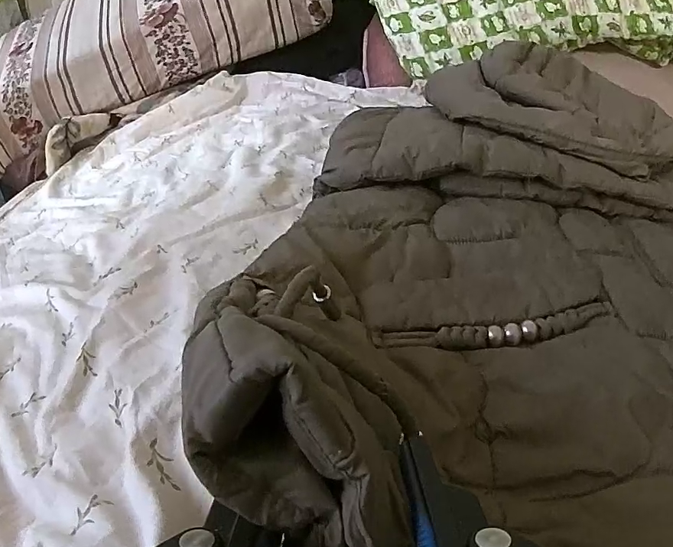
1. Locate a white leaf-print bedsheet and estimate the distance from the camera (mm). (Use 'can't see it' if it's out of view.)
[43, 315], 305mm
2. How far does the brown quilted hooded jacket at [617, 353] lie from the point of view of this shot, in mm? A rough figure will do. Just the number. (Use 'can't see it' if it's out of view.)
194
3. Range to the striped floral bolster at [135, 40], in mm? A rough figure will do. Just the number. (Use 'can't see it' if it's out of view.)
644
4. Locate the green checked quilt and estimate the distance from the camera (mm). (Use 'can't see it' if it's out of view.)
[564, 1], 552mm
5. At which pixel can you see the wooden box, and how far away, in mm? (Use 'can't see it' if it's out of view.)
can't see it
